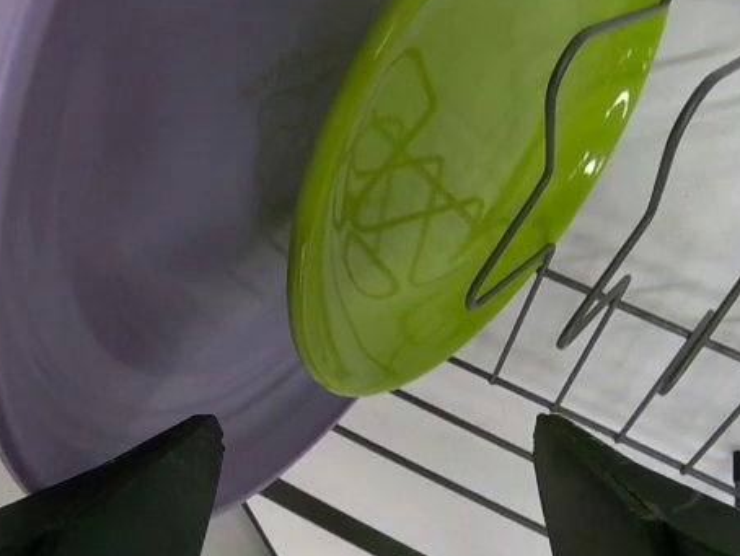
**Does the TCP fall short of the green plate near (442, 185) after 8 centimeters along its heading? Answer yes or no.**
No

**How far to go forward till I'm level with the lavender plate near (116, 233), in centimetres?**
1.0

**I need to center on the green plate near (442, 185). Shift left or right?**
right

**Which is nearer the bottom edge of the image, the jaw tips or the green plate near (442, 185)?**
The jaw tips

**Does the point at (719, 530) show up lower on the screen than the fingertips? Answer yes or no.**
Yes

